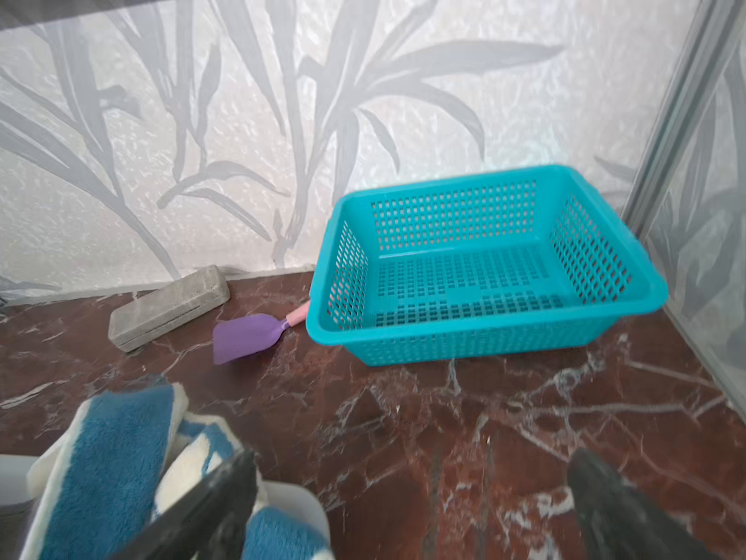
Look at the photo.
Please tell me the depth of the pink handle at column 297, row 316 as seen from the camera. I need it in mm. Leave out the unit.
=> 455
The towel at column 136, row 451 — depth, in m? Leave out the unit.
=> 0.207
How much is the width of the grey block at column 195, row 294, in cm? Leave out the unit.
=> 6.8
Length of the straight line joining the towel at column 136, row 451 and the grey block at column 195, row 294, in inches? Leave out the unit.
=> 13.0
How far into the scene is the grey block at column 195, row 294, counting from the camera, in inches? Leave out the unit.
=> 19.2
